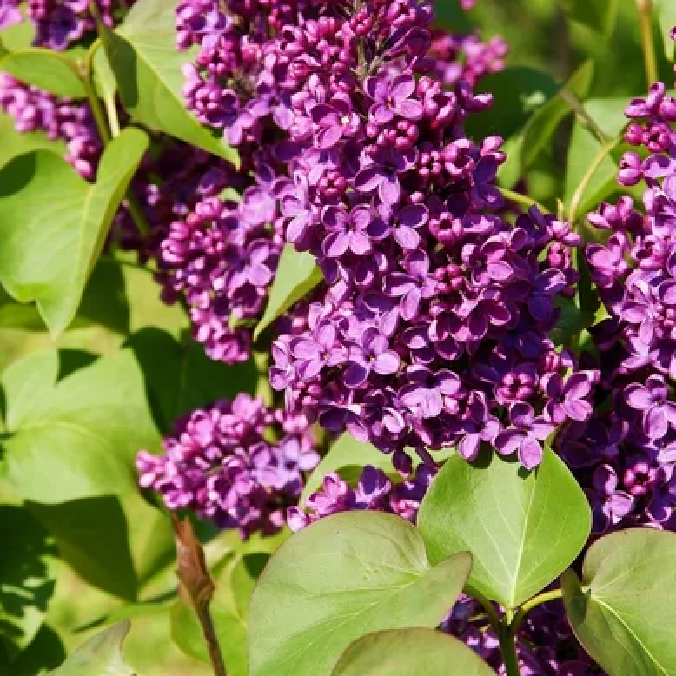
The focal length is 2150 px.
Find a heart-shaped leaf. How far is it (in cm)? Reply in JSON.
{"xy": [56, 223], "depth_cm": 64.0}
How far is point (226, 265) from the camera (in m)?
0.613
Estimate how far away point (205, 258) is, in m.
0.615
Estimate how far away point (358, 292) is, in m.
0.516
